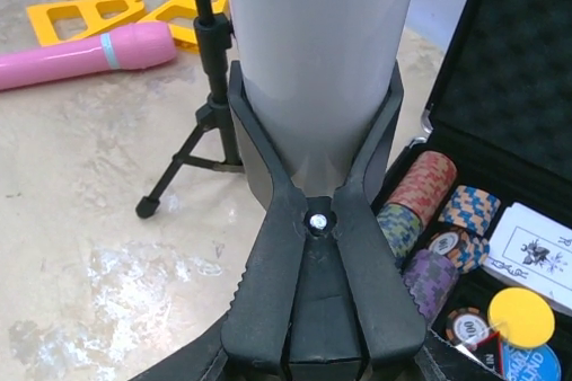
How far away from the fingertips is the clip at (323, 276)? approx 3.5 centimeters
